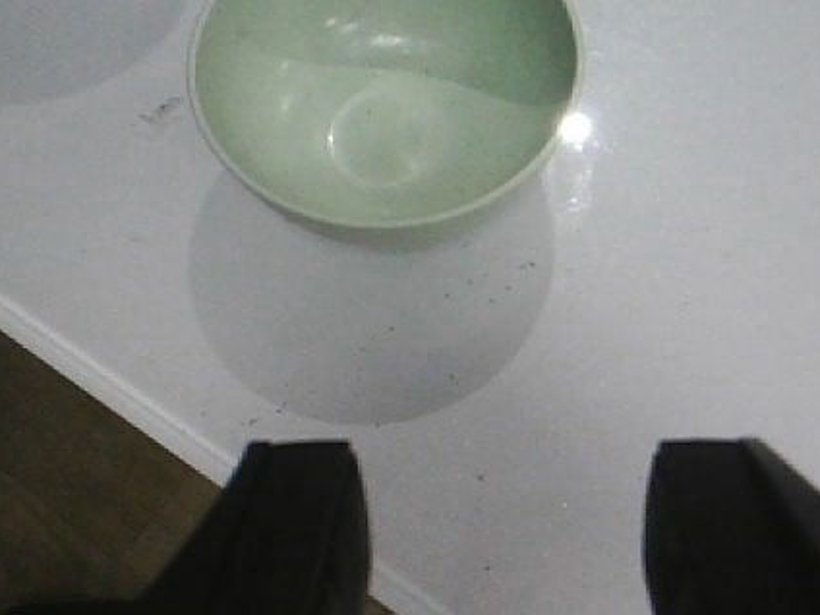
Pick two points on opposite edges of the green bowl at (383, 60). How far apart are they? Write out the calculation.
True span ≈ 12.8 cm
Edge pixels: (190, 67), (577, 67)
Span in the image = 577 − 190 = 387 px
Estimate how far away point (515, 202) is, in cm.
37.0
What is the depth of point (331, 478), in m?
0.10
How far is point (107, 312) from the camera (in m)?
0.35
